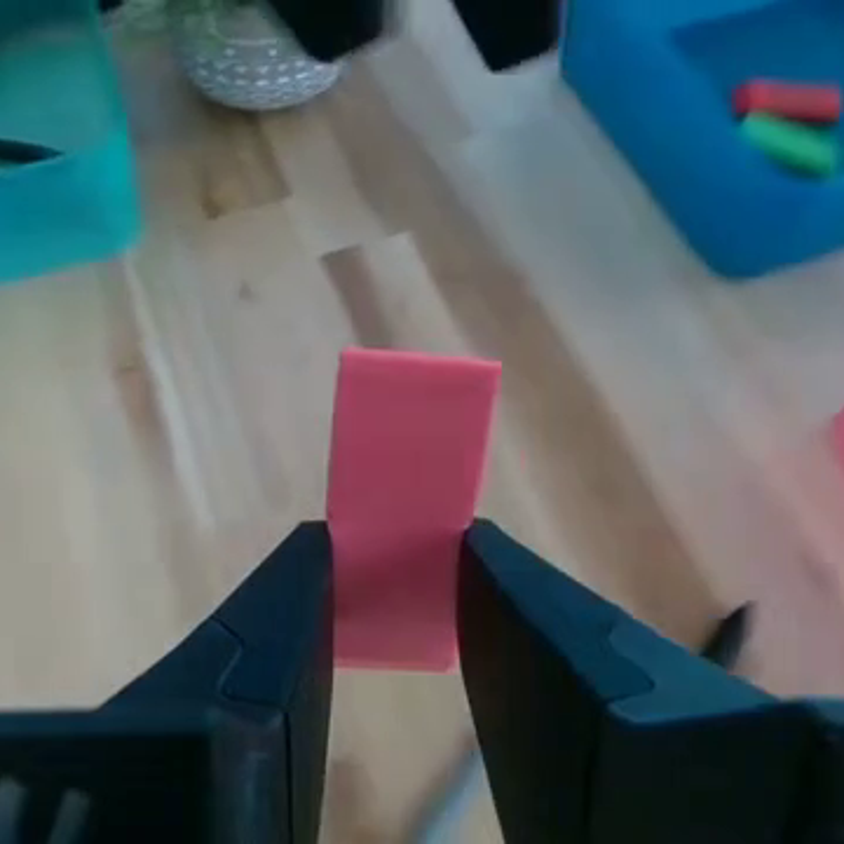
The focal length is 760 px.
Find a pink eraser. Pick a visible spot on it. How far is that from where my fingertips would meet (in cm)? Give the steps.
Where the fingertips would meet: pixel (404, 553), depth ≈ 10.9 cm
Pink eraser: pixel (416, 399), depth ≈ 9.4 cm
Ahead = object depth - fingertip depth = 9.4 - 10.9 = -1.5 cm
Right of the fingertips ≈ 0.0 cm
Down from the fingertips ≈ -2.1 cm
Total distance = sqrt(ahead^2 + right^2 + down^2) = sqrt((-1.5)^2 + 0.0^2 + (-2.1)^2) = 2.6 cm
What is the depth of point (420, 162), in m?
0.386
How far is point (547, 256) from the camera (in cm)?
35.6
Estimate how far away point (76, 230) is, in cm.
33.7
